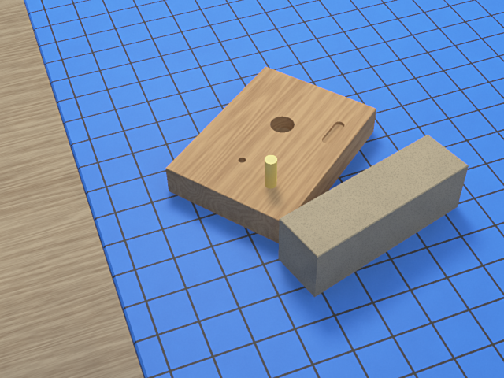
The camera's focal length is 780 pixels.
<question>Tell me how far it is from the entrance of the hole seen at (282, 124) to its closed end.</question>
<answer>1.6 centimeters</answer>
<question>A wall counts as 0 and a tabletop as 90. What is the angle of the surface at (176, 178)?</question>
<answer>1°</answer>
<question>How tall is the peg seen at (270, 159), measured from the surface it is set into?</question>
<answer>3.3 centimeters</answer>
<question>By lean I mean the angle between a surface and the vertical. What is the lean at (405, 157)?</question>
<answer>90°</answer>
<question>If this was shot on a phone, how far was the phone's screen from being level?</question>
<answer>43°</answer>
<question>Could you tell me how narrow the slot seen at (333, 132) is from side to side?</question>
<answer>1.1 centimeters</answer>
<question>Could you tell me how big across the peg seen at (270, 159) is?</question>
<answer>1.2 centimeters</answer>
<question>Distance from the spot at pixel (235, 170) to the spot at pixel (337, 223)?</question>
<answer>13.1 centimeters</answer>
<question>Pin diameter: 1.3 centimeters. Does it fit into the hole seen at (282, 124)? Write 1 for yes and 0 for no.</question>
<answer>1</answer>
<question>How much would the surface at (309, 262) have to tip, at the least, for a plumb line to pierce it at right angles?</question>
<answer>90°</answer>
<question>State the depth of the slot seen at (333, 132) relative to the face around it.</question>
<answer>0.4 centimeters</answer>
